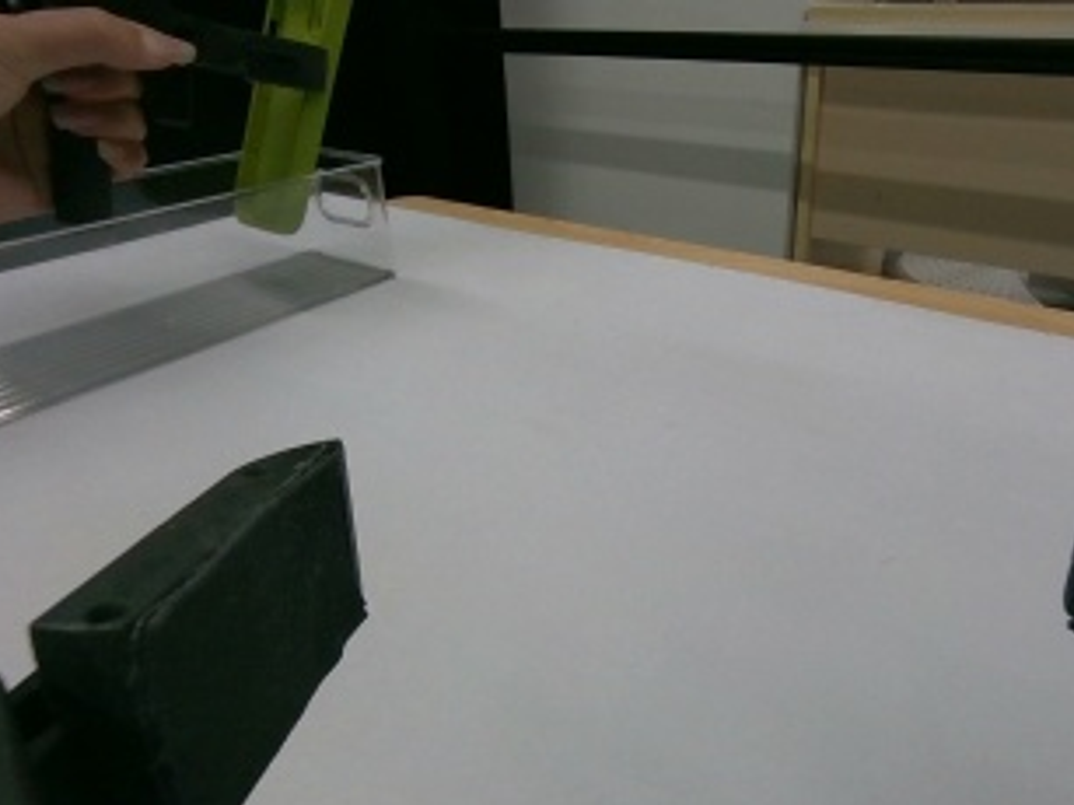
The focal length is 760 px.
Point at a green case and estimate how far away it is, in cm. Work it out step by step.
Position in the image: (281, 145)
Edges: (252, 104), (324, 119)
Span in pixels = √((324 - 252)² + (119 - 104)²) = 74 px
Real span ≈ 4.0 cm
Depth = focal length × real span / span in pixels = 760 × 4.0 / 74 = 41.1 cm
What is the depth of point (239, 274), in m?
0.40
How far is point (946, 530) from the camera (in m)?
0.26
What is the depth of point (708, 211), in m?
1.63
